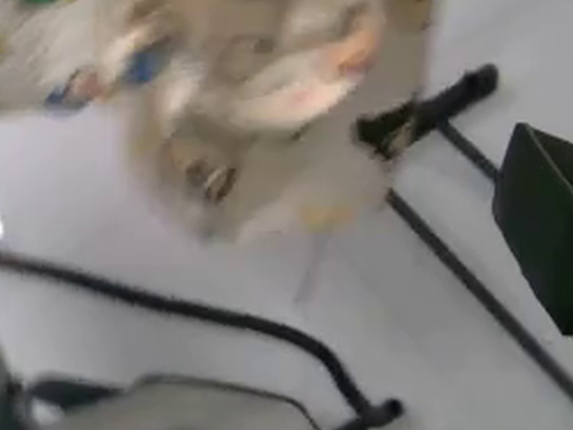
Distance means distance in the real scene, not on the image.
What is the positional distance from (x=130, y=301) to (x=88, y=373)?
0.118 m

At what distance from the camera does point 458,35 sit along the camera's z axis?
1252 millimetres

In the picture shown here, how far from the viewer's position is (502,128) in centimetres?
118.5

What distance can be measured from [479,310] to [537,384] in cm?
11.3

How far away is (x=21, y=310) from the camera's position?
108.7 centimetres

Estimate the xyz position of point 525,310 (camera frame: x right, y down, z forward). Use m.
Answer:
(0.309, 0.125, 1.055)

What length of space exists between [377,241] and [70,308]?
46.0cm

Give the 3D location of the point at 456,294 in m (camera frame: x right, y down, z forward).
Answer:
(0.224, 0.106, 1.069)

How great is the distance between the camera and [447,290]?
42.21 inches

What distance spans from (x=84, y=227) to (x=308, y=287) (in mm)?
356

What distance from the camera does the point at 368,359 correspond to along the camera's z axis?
40.64 inches

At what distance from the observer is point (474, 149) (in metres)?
1.173

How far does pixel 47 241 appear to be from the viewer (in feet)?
3.691

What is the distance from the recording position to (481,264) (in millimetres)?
1091

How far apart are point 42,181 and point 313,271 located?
0.449 metres

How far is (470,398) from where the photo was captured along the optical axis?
1.006 m

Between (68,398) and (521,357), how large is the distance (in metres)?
0.605

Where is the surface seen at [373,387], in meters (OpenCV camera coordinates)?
(0.108, 0.223, 1.017)
